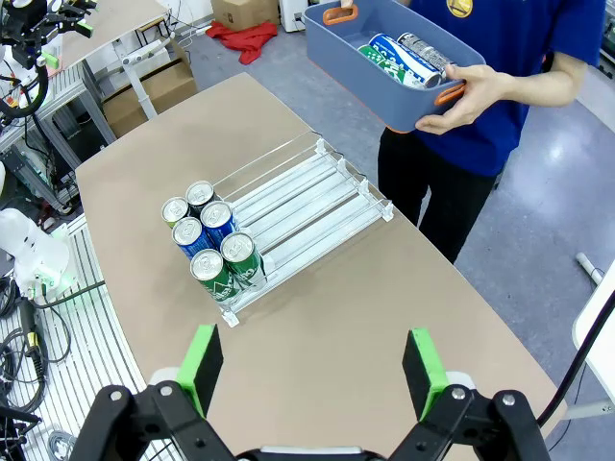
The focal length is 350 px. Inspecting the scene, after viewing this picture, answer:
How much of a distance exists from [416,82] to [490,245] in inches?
56.07

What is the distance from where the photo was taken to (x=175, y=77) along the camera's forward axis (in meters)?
1.887

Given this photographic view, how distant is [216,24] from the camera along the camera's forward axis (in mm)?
2795

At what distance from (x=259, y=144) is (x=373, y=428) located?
0.654 metres

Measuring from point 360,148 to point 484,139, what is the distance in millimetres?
1372

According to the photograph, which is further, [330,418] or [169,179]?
[169,179]

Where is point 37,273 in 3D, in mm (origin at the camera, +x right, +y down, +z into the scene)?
(-741, 95, 744)

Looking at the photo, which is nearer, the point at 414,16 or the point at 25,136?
the point at 414,16

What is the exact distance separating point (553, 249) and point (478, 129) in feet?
4.696

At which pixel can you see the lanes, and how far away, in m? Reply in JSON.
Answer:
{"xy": [307, 202], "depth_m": 0.705}

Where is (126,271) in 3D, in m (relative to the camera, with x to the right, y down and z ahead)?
(-0.383, 0.069, 0.662)

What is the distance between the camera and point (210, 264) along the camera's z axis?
1.634 feet

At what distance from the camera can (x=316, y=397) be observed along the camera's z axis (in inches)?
20.62

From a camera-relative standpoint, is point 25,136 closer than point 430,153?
No

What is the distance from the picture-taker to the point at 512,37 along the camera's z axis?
436 millimetres

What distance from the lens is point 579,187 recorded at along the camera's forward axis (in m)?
1.757

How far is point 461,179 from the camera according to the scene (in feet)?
2.555

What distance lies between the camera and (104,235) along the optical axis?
712 mm
